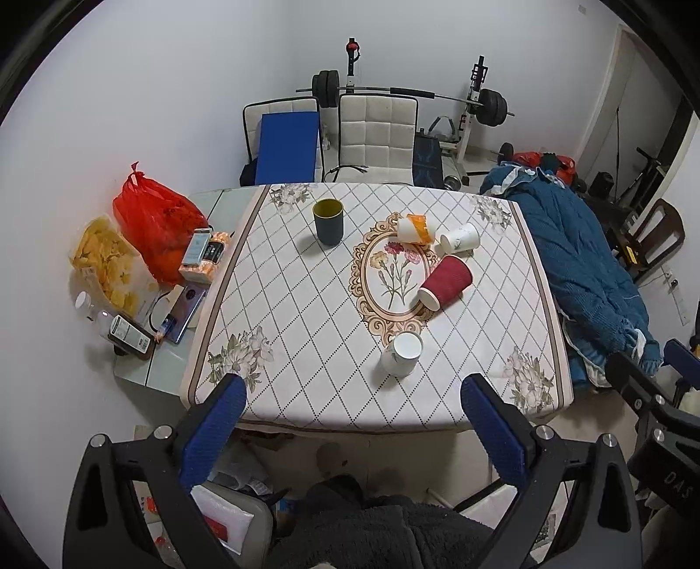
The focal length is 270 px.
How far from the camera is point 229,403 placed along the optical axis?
9.9cm

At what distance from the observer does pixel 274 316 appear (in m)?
0.585

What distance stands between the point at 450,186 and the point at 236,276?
1831mm

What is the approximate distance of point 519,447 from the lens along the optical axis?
2.61 inches

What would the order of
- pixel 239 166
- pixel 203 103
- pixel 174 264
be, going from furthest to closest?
1. pixel 239 166
2. pixel 203 103
3. pixel 174 264

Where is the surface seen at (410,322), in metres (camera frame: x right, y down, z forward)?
(0.128, 0.056, 0.576)

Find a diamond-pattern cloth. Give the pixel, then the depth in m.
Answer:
(306, 332), 0.565 m

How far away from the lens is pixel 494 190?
62.90 inches

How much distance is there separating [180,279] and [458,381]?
729mm

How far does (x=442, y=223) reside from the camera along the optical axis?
730 mm

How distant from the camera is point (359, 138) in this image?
126.1 centimetres

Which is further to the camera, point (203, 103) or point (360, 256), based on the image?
point (203, 103)

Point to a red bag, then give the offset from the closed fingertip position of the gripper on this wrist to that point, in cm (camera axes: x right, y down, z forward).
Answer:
(153, 219), offset (-51.1, -23.5, 40.1)

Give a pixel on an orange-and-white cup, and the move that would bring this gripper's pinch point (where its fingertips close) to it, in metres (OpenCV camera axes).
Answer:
(415, 228), offset (0.156, -0.203, 0.501)

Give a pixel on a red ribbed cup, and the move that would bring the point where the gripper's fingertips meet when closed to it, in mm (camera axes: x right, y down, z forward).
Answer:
(446, 282), offset (200, -66, 414)

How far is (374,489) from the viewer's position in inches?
37.51

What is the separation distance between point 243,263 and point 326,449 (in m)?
0.872

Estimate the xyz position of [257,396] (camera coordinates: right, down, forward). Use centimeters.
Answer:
(-19.0, 20.0, 49.1)

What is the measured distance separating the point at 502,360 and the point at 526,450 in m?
0.544

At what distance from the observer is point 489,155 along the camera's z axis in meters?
2.271

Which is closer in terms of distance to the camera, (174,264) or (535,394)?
(535,394)

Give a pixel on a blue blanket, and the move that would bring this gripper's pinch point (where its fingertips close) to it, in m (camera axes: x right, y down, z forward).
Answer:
[582, 267], offset (1.250, -0.196, 0.922)

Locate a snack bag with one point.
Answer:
(109, 262)
